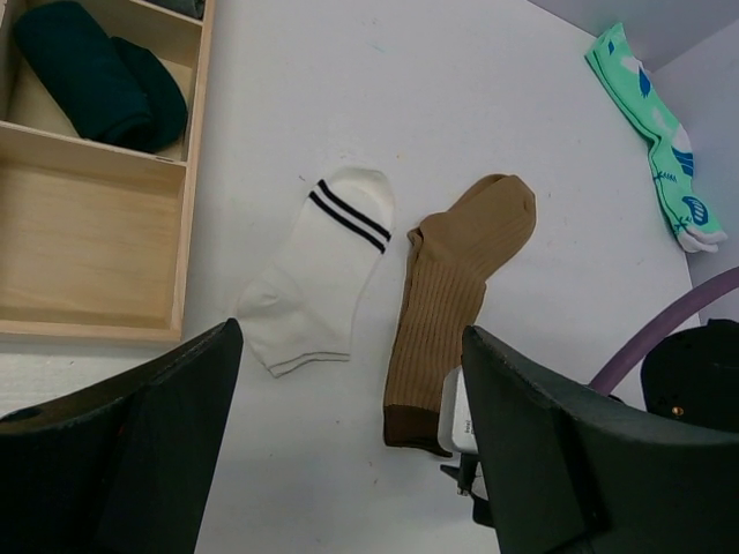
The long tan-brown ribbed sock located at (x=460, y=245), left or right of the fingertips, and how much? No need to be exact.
Right 9 cm.

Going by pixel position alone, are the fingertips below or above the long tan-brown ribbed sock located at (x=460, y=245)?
Below.

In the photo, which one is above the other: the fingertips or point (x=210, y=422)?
The fingertips.

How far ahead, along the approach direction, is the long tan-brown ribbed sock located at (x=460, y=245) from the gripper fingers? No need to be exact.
23 cm.

